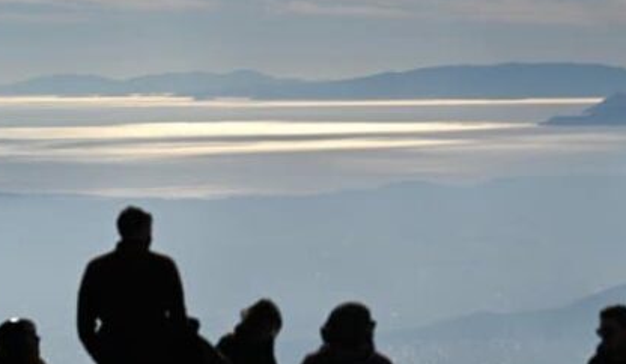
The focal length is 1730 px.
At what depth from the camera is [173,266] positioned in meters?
12.4

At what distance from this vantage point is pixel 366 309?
1122 centimetres

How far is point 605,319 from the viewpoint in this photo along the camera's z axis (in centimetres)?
1157

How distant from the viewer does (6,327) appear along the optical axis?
1278cm
